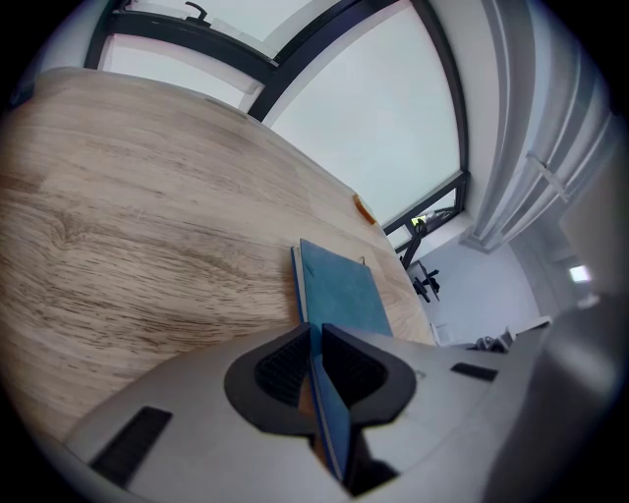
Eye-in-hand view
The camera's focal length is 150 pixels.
Which is the far one, the teal cover @ [338, 290] or the surface at [332, 338]? The teal cover @ [338, 290].
Which is the far one, the surface at [219, 227] or the surface at [439, 298]? The surface at [439, 298].
Which is the far one, the surface at [279, 152] or the surface at [387, 266]? The surface at [387, 266].
Which is the far one, the surface at [386, 358] or the surface at [283, 292]? The surface at [283, 292].
If you stretched a string from the surface at [332, 338] straight to the teal cover @ [338, 290], how long would it be? ~5.8cm.
How far apart, point to point, are the surface at [279, 152] and the surface at [439, 298]? ~278.6cm.
